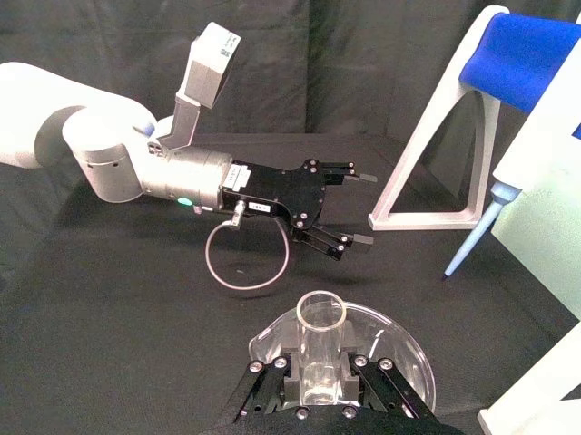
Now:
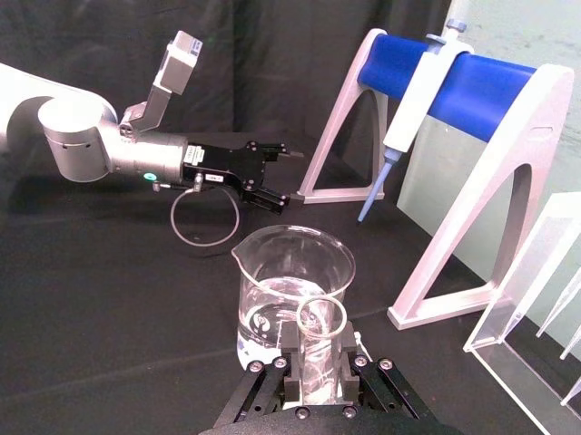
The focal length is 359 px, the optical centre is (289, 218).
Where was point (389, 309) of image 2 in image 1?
[482, 412]
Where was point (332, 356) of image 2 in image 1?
moved
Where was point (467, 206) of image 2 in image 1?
out of view
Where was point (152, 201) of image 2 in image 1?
[199, 219]
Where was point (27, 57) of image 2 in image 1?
[100, 56]
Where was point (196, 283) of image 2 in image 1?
[228, 335]
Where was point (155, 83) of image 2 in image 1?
[179, 95]
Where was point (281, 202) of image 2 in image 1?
[341, 246]
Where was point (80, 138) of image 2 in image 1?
[105, 156]
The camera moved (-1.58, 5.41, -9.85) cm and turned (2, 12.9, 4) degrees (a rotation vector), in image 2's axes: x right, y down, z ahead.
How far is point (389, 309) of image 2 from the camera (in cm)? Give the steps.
Match in image 1: (482, 412)
Lens distortion: small
With the camera's turn undone = (482, 412) rotated by (-2, -12.9, -4) degrees = (402, 399)
Parallax in y = 399 - 309 = 90 px
Pixels from centre = 399 - 218 = 181 px
Depth = (focal length × move down - pixels from centre × move ahead) / parallax = (359 × 5.41 - 181 × (-9.85)) / 90 = (1942.19 - (-1782.85)) / 90 = 3725.04 / 90 = 41.4 cm
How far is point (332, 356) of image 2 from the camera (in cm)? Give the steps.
Match in image 1: it moved, so can't triangulate
Depth by eye ≈ 14.3 cm
